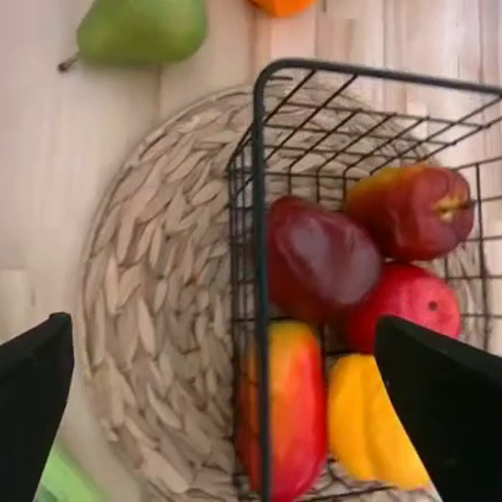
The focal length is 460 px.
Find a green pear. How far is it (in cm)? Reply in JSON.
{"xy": [134, 32], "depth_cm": 29.3}
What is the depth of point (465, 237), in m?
0.313
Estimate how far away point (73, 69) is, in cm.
33.1
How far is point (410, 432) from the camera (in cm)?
9.4
